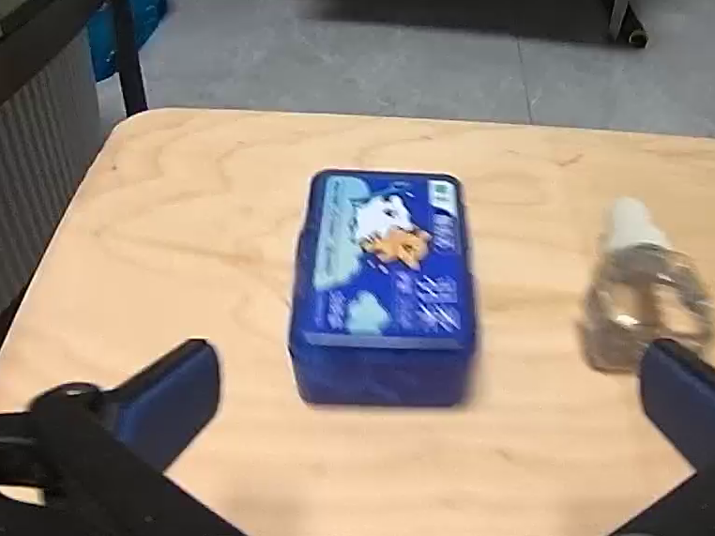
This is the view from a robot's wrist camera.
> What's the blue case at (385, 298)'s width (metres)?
0.059 metres.
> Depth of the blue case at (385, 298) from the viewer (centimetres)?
22.2 centimetres.
